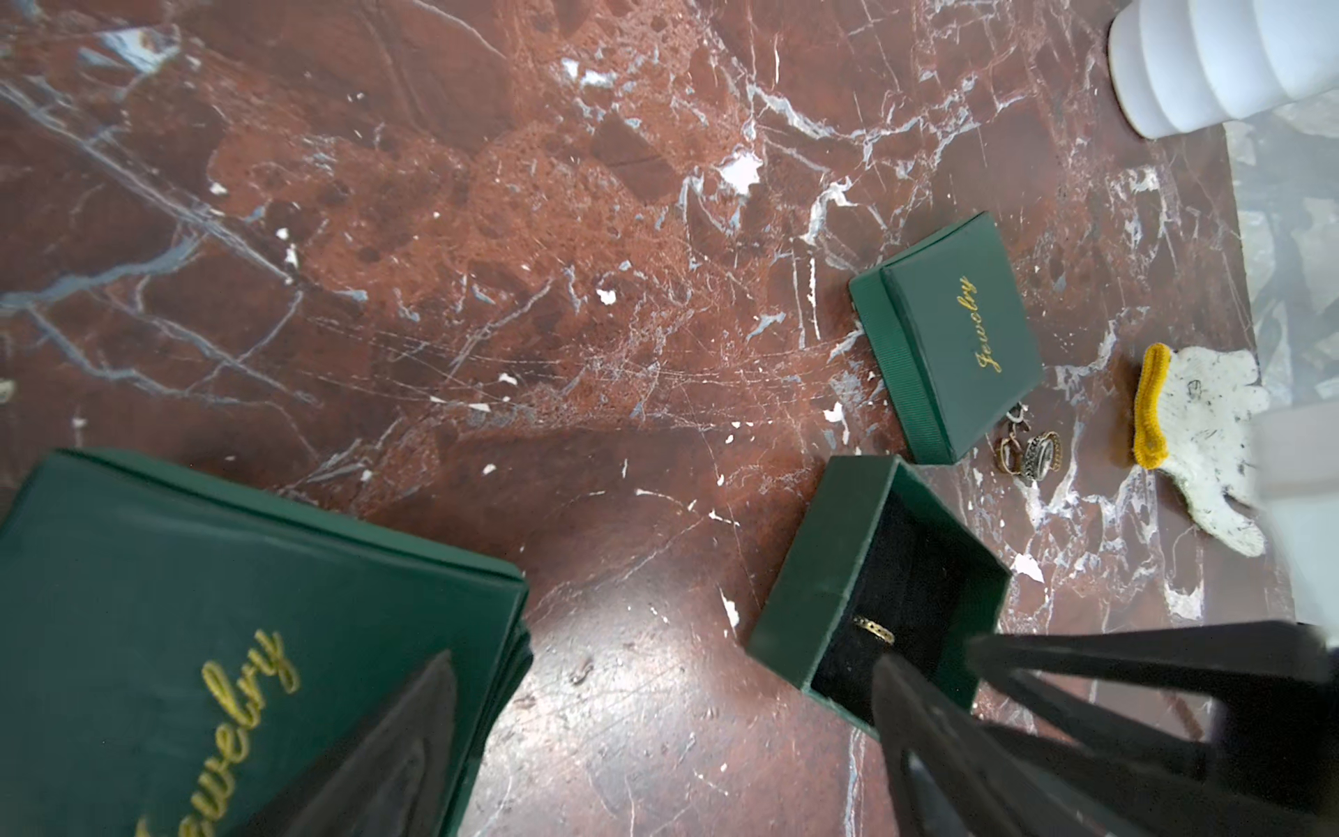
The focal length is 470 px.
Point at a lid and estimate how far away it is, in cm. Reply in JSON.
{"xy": [957, 333], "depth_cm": 20.5}
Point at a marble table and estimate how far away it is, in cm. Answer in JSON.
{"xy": [580, 217], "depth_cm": 15.7}
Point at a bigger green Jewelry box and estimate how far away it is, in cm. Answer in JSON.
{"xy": [183, 615], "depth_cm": 8.1}
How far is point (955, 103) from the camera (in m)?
0.254
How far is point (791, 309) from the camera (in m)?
0.194
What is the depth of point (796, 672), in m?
0.146
